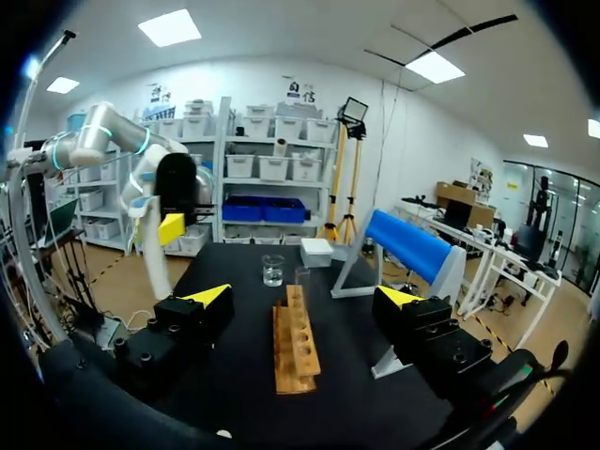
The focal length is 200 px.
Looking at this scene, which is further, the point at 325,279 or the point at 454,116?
the point at 454,116

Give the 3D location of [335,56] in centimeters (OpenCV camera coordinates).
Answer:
(43.7, -211.7, 180.1)

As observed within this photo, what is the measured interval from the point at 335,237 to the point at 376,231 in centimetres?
160.2

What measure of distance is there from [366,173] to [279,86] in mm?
1649

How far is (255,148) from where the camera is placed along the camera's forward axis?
2.182 m

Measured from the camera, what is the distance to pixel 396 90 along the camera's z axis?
2.251m

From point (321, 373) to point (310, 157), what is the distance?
173.3cm

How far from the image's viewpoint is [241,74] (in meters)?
1.941

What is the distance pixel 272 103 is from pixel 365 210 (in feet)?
6.274

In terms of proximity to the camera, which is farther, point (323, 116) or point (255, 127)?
point (323, 116)

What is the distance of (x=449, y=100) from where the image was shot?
80.24 inches

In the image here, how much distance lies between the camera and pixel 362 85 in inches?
85.84

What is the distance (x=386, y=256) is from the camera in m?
2.593

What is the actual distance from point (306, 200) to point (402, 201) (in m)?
1.270

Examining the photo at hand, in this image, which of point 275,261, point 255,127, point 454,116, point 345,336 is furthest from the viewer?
point 454,116

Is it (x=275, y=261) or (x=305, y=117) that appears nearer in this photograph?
(x=275, y=261)

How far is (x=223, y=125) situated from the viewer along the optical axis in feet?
5.483

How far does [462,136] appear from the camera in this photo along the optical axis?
8.542ft

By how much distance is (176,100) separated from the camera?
1.892 m

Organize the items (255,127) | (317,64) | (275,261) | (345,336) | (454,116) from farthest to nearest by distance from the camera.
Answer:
(454,116) > (317,64) > (255,127) > (275,261) > (345,336)

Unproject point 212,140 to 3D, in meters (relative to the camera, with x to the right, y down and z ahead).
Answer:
(-0.866, -0.824, 1.691)

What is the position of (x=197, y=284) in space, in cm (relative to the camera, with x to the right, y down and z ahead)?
(-31.5, 18.3, 53.3)

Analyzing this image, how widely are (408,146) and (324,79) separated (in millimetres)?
1594
